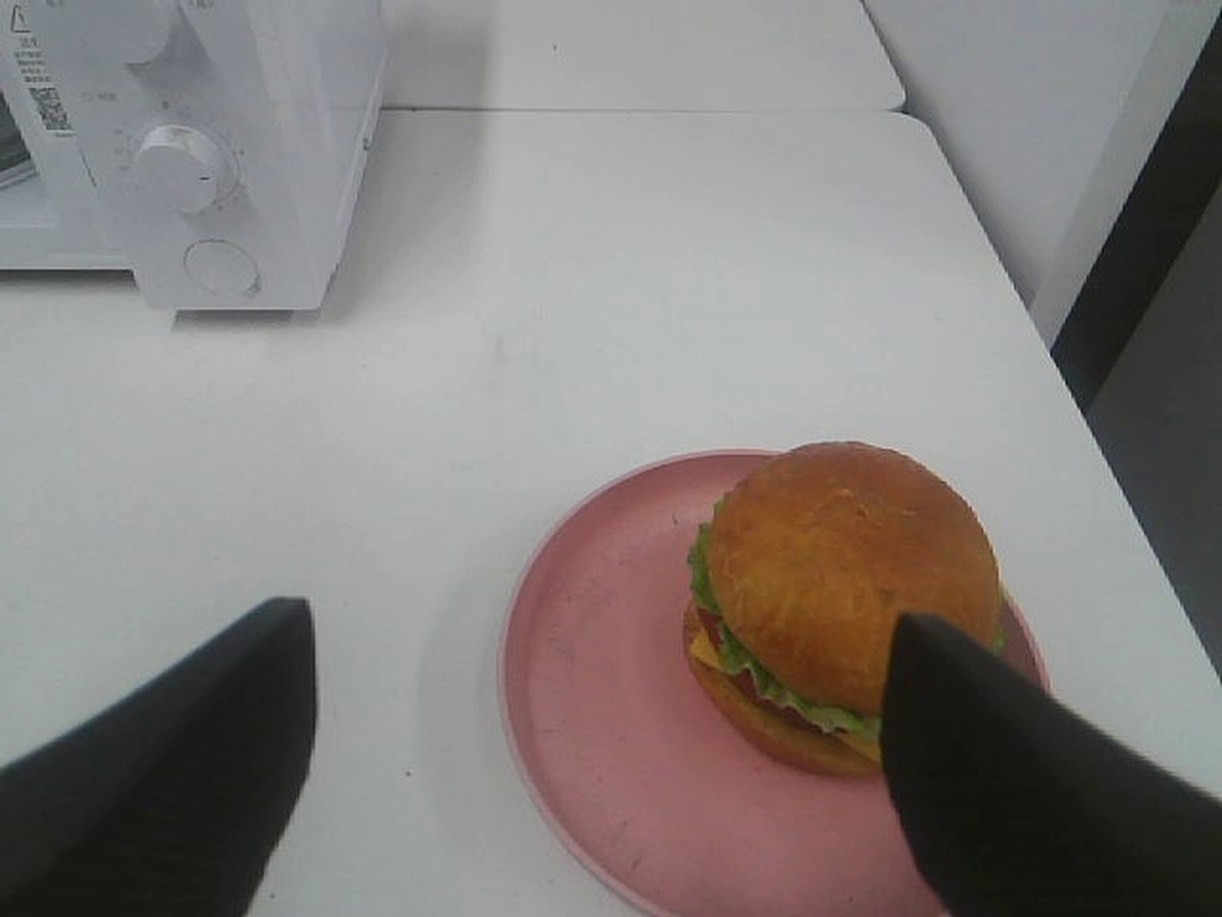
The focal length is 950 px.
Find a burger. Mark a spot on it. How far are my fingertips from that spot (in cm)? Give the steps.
Where the fingertips would meet: pixel (613, 672), depth ≈ 12.0 cm
Burger: pixel (839, 604), depth ≈ 30.7 cm
Ahead = object depth - fingertip depth = 30.7 - 12.0 = 18.7 cm
Right of the fingertips ≈ 7.3 cm
Down from the fingertips ≈ 2.7 cm
Straight-line distance = √(ahead² + right² + down²) = √(18.7² + 7.3² + 2.7²) = 20.3 cm
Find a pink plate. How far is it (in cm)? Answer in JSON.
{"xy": [594, 705], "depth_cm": 37.4}
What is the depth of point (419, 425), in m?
0.48
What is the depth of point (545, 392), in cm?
50.2
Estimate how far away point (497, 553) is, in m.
0.43
